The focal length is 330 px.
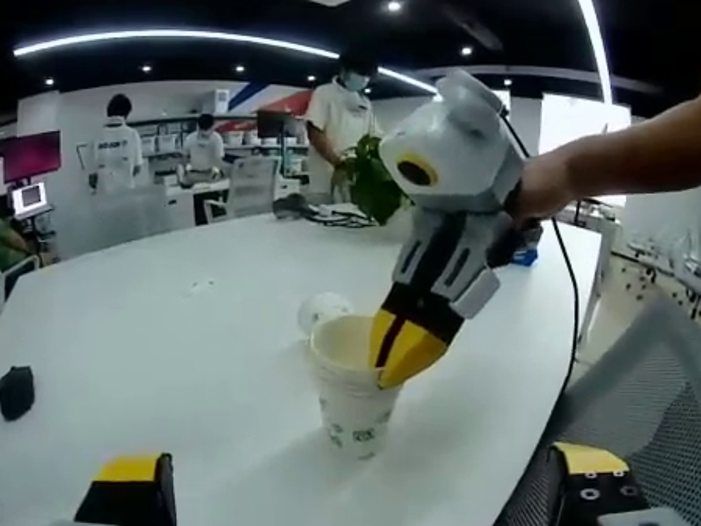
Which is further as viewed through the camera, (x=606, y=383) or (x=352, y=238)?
(x=352, y=238)

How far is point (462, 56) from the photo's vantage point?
4498mm

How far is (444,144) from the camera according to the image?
172mm

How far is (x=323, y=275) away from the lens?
673 mm

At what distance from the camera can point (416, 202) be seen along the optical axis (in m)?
0.233

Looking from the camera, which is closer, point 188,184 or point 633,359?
point 633,359

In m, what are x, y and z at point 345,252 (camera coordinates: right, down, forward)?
(-0.012, -0.028, 0.844)

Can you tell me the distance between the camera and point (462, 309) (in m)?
0.186

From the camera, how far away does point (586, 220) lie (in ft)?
8.596

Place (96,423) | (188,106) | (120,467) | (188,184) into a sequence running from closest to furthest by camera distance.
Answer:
(120,467) → (96,423) → (188,184) → (188,106)

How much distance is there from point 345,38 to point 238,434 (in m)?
5.349

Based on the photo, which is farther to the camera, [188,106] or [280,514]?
[188,106]

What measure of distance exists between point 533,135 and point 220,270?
598.3 cm

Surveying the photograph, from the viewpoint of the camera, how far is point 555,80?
164.20 inches

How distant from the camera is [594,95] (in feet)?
12.815

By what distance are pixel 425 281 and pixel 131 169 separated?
8.230 ft

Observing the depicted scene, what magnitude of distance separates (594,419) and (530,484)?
0.106 meters

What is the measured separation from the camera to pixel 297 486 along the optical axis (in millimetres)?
215

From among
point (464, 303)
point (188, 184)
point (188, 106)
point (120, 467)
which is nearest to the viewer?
point (120, 467)

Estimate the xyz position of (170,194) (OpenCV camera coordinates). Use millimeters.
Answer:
(-1580, -645, 2575)

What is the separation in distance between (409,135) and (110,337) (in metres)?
0.494

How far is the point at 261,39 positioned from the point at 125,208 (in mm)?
3781

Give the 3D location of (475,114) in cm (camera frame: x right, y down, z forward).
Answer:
(6.9, -8.5, 16.4)
